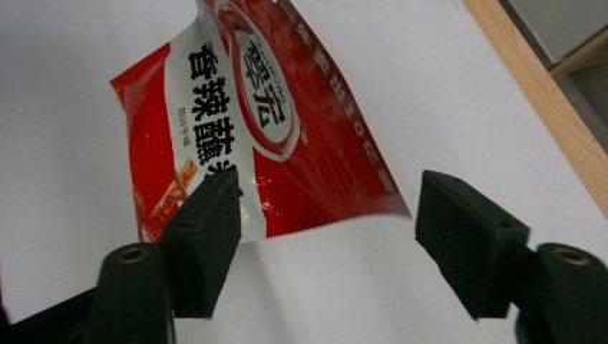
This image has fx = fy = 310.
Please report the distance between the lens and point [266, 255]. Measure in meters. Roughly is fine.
It's 0.24 m away.
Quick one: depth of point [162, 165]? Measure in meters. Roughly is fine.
It's 0.20 m away.
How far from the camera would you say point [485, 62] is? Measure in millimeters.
357 mm or so.
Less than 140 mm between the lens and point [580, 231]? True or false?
false
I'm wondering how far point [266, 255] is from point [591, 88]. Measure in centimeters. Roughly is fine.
My estimate is 167 cm.
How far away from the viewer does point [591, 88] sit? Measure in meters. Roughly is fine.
About 1.29 m from the camera.
